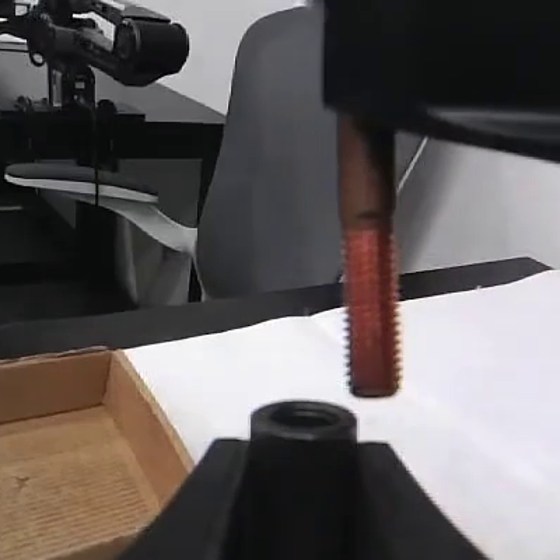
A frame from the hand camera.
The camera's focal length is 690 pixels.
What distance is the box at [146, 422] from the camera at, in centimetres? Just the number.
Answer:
39.6
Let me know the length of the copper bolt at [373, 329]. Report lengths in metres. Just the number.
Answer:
0.040
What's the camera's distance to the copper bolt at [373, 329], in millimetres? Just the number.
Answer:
100
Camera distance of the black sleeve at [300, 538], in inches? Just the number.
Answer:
4.1
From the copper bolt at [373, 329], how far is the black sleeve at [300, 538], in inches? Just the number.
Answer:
1.3
